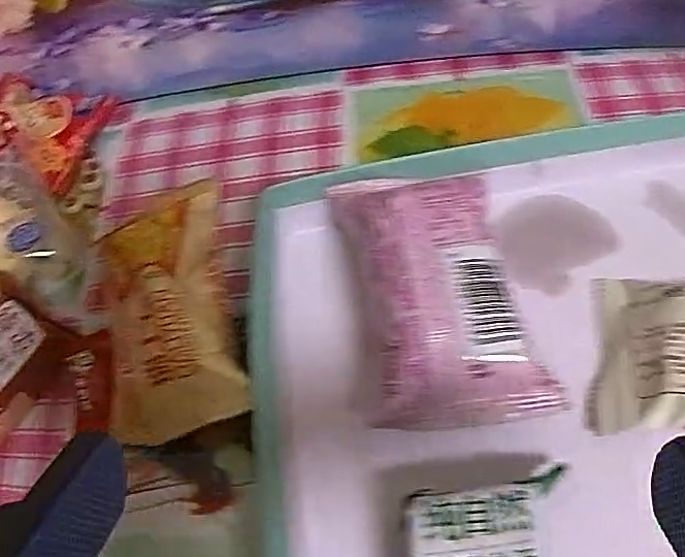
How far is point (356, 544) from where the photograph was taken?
205 millimetres

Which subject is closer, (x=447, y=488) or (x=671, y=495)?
(x=671, y=495)

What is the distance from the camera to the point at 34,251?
0.265 metres

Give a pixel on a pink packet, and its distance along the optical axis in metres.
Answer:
(434,296), 0.206 metres

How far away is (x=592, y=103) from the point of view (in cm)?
28.8

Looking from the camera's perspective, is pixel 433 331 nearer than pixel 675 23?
Yes

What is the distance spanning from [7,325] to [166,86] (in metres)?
0.165

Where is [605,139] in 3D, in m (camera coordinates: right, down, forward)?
(0.111, -0.059, 0.248)

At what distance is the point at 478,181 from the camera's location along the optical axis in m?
0.245

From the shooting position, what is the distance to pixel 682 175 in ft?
0.834

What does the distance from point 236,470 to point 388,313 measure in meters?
0.085

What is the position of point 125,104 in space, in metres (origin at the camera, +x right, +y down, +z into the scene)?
(-0.130, -0.102, 0.352)

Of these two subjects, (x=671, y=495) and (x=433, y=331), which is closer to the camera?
(x=671, y=495)

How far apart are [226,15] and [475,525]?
27.0 cm

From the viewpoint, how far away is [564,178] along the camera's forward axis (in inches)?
10.25

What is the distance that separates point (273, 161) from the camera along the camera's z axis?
0.304 meters

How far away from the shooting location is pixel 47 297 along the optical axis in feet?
0.937

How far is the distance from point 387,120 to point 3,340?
8.24 inches
